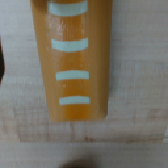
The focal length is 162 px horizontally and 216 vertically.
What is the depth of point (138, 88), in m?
0.13
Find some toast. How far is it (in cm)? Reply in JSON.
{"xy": [75, 59], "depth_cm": 9.1}
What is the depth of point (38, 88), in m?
0.13
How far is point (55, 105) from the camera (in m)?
0.11
